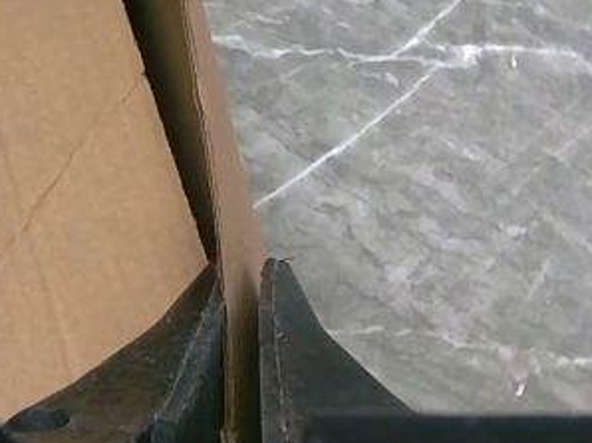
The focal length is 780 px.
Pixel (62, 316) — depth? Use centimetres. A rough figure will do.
The depth is 15 centimetres.
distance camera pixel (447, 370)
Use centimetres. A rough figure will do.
The camera is 40 centimetres from pixel (447, 370).
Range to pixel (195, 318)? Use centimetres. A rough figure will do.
Looks like 11 centimetres.
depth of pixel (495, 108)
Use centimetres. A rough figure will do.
Its depth is about 44 centimetres.
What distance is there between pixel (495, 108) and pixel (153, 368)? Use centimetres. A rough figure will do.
Somewhere around 38 centimetres.
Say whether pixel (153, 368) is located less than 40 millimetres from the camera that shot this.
no
